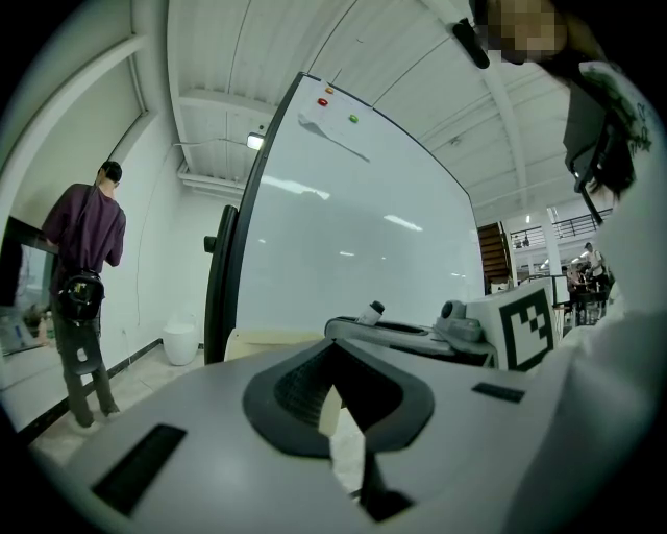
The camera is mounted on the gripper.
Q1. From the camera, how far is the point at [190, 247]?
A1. The depth is 173.0 cm.

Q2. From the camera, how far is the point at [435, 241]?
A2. The depth is 41.9 cm.

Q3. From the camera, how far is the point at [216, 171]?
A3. The depth is 187.4 cm.

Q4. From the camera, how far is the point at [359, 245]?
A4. The depth is 28.4 cm.

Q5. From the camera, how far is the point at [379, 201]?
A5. The depth is 32.7 cm.

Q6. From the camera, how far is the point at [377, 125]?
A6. The depth is 38.2 cm.

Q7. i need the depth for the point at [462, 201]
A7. 61.4 cm from the camera.

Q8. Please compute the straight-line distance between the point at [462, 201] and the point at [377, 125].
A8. Around 55.8 cm.

